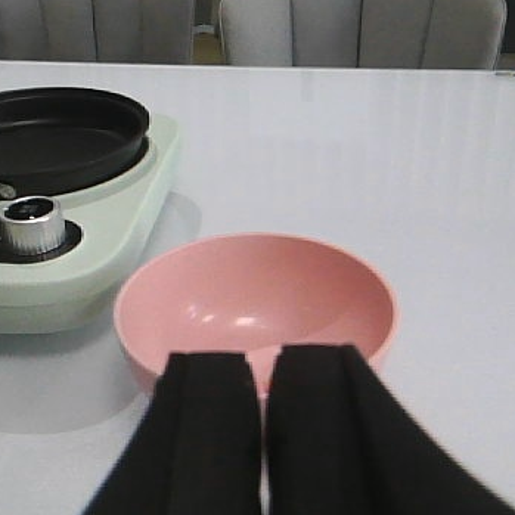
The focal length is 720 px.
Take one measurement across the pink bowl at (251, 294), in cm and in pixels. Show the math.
True size ~ 13.0 cm
Opposite edges: (114, 315), (397, 315)
Size in the image = 397 - 114 = 283 px
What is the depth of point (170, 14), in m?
1.680
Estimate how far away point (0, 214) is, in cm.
38.1
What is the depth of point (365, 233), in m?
0.517
